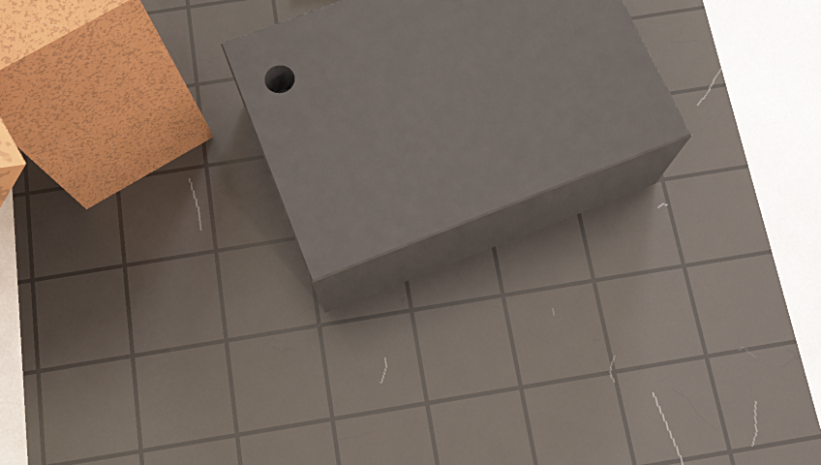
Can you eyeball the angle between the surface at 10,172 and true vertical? about 0°
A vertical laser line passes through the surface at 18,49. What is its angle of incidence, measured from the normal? about 0°
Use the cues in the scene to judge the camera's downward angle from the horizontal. about 74°
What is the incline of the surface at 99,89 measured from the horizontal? about 90°
